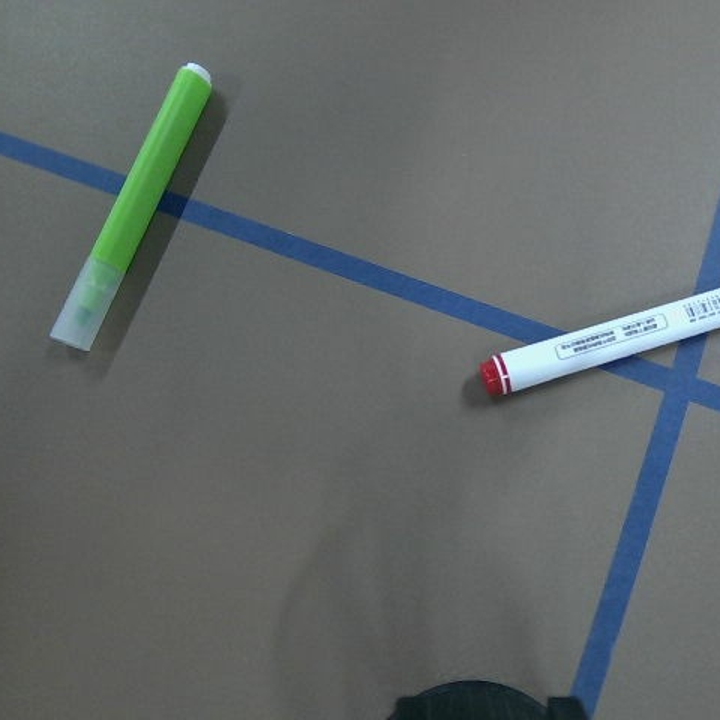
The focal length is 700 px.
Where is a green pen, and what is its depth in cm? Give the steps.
Pixel: (123, 231)
Edge pixels: (68, 344), (200, 66)
Size in pixels = √((200 − 68)² + (344 − 66)²) = 308 px
Real size ≈ 13.2 cm
Distance from the camera = focal length × real size / size in pixels = 700 × 13.2 / 308 = 30.0 cm
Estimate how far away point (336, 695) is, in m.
0.250
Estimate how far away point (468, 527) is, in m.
0.264
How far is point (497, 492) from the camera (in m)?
0.267
